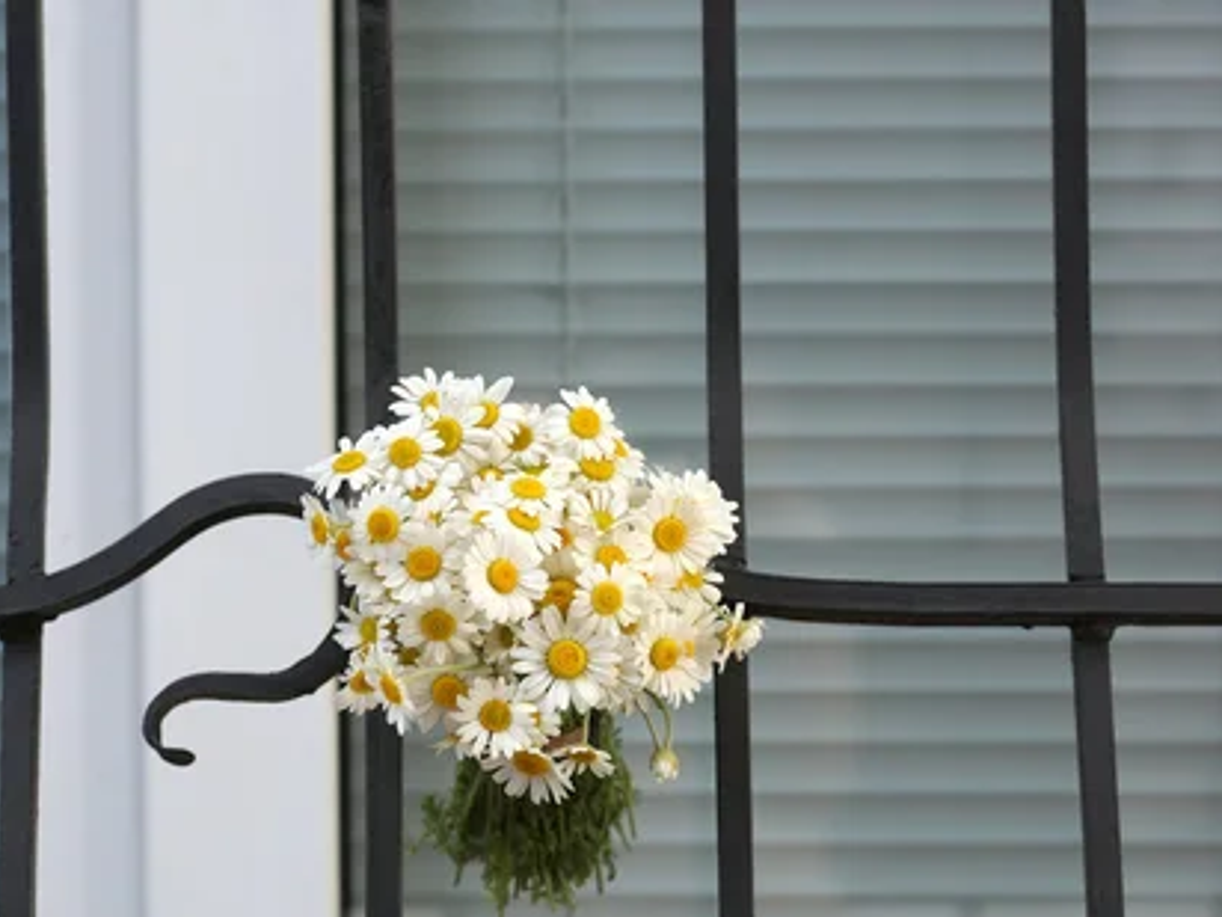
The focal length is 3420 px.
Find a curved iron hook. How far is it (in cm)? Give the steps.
Pixel: (241, 692)
Opposite edges: (143, 725), (345, 654)
Apparent size = √((345 − 143)² + (725 − 654)²) = 214 px
Physical size ≈ 9.3 cm
Distance = focal length × physical size / apparent size = 3420 × 9.3 / 214 = 148.6 cm
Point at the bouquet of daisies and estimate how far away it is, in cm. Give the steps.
Pixel: (526, 615)
Opposite edges: (461, 378), (585, 882)
Apparent size = √((585 − 461)² + (882 − 378)²) = 519 px
Physical size ≈ 21.5 cm
Distance = focal length × physical size / apparent size = 3420 × 21.5 / 519 = 141.7 cm
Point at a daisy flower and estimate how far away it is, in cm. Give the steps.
Pixel: (565, 660)
Opposite edges: (520, 636), (615, 684)
Apparent size = √((615 − 520)² + (684 − 636)²) = 106 px
Physical size ≈ 4.3 cm
Distance = focal length × physical size / apparent size = 3420 × 4.3 / 106 = 138.7 cm
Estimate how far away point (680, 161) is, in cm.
173.2
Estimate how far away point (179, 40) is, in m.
1.70
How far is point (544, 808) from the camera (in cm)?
147.1
